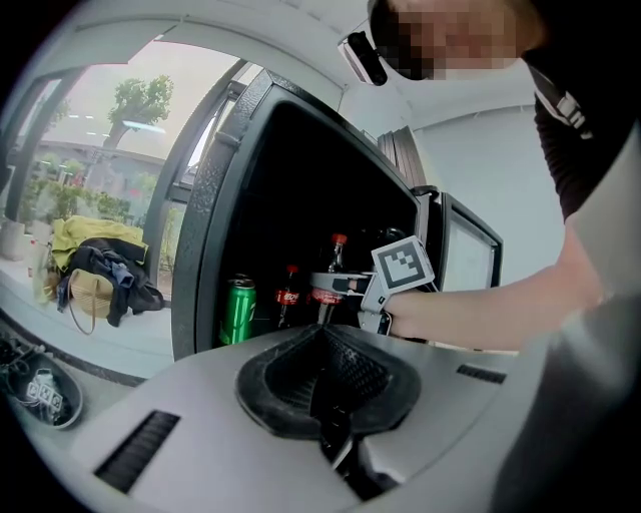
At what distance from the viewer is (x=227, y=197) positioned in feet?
0.360

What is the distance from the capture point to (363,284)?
23.3 centimetres

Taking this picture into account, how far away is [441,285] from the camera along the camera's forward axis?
239 mm

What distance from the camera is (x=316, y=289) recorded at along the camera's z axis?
0.925 ft

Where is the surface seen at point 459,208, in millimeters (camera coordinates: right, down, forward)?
(298, -97, 251)

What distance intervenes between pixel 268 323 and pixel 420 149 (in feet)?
3.703

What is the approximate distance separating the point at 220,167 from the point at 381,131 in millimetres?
1495

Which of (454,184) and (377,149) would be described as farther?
(454,184)

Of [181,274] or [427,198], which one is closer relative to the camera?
[181,274]

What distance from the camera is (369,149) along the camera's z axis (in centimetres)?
18.5

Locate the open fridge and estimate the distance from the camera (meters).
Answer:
(213, 201), 0.104 meters

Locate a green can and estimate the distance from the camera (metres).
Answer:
[236, 311], 0.223 metres

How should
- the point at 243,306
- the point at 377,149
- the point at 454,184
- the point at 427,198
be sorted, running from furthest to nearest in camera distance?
the point at 454,184 → the point at 427,198 → the point at 243,306 → the point at 377,149

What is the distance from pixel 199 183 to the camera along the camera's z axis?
0.093 m

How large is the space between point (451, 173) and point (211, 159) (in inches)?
75.28

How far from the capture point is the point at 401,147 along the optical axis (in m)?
0.730

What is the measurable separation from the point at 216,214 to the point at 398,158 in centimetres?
98.3

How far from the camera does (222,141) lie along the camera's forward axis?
9.5 cm

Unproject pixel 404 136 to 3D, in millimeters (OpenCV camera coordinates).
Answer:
(510, -718, 716)
